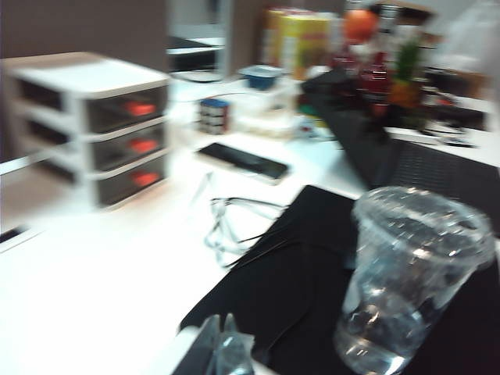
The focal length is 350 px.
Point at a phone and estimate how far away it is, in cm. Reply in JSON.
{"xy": [243, 161], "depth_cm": 61.6}
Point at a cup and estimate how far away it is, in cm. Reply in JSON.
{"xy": [406, 274], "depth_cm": 23.9}
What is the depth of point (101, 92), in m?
0.388
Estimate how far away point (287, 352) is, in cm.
30.5
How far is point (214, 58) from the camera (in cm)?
132.0
